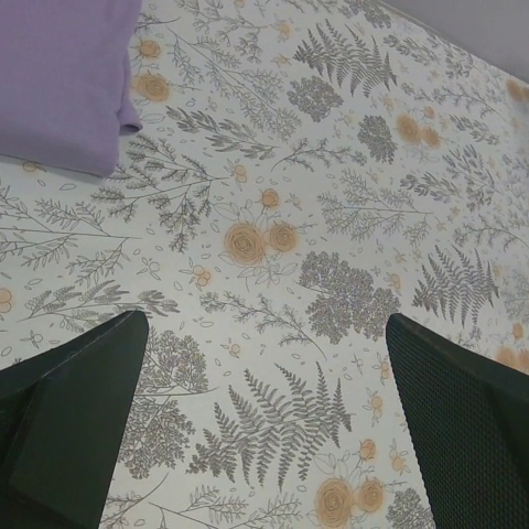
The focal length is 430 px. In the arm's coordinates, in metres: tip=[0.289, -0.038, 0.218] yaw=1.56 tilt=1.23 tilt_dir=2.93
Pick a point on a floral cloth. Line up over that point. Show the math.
Floral cloth: pixel (331, 173)
Going straight down, the gripper lands at: (131, 364)
Offset right in the image ≈ 0.185 m
Offset up in the image ≈ 0.206 m
Image right, in the arm's axes = (cos(yaw), sin(yaw)) = (cos(1.56), sin(1.56)) = (0.011, 1.000)
Image up, in the arm's axes = (-sin(yaw), cos(yaw)) = (-1.000, 0.011)
Move = offset right · image right + offset up · image up = 0.185 · (0.011, 1.000) + 0.206 · (-1.000, 0.011) = (-0.204, 0.187) m
Target = tip + move = (0.289, -0.038) + (-0.204, 0.187) = (0.085, 0.149) m
Distance to move = √((-0.204)² + 0.187²) = 0.277 m
Lined up to begin with (within 0.02 m)? 0.277 ≥ 0.02, so no
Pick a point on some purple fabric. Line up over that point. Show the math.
Purple fabric: pixel (27, 82)
Going straight down, the gripper lands at: (131, 364)
Offset right in the image ≈ -0.101 m
Offset up in the image ≈ 0.197 m
Image right, in the arm's axes = (cos(yaw), sin(yaw)) = (cos(1.56), sin(1.56)) = (0.011, 1.000)
Image up, in the arm's axes = (-sin(yaw), cos(yaw)) = (-1.000, 0.011)
Move = offset right · image right + offset up · image up = -0.101 · (0.011, 1.000) + 0.197 · (-1.000, 0.011) = (-0.198, -0.099) m
Target = tip + move = (0.289, -0.038) + (-0.198, -0.099) = (0.091, -0.137) m
Distance to move = √((-0.198)² + (-0.099)²) = 0.221 m
Lined up to begin with (within 0.02 m)? 0.221 ≥ 0.02, so no
